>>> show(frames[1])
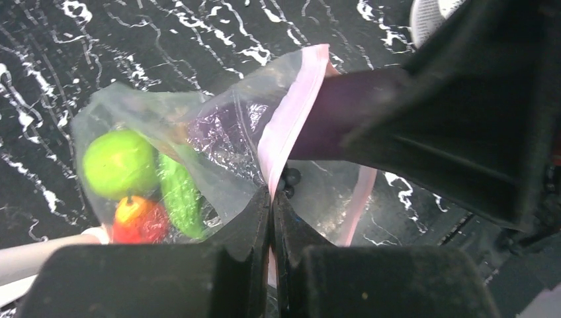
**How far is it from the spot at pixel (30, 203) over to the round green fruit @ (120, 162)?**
17.4 centimeters

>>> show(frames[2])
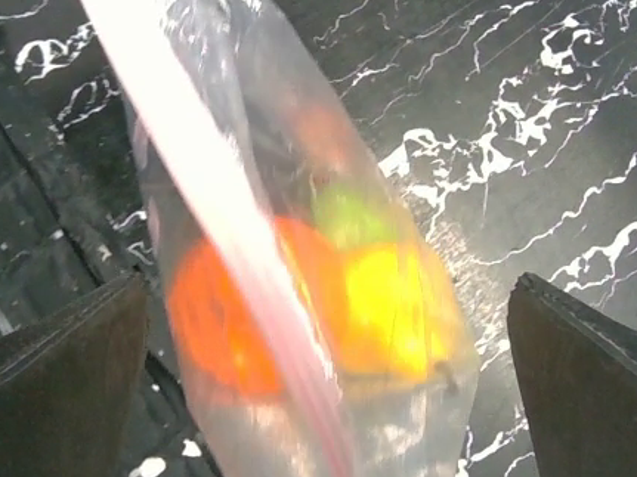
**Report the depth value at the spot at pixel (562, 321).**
11.3 centimeters

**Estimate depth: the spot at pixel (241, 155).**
15.3 centimeters

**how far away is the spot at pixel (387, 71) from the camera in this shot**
43.6 centimeters

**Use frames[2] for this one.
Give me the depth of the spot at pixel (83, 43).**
44.3 centimeters

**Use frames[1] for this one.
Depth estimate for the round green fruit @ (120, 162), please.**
28.5 centimeters

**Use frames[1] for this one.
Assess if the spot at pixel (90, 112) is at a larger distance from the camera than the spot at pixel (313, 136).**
yep

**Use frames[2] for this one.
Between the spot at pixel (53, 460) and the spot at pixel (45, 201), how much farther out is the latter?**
34.0 centimeters

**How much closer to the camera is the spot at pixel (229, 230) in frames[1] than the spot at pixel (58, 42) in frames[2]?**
35.4 centimeters

